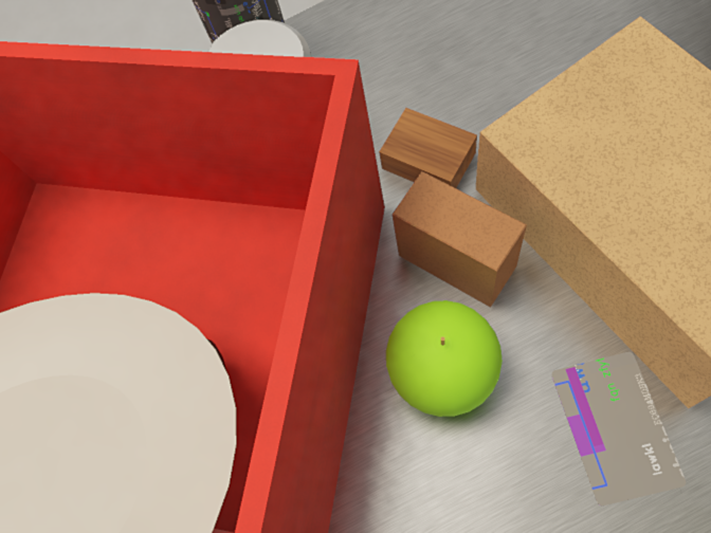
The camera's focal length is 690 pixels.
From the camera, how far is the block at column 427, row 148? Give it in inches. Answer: 20
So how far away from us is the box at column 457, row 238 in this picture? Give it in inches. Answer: 17
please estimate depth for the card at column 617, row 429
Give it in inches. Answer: 17
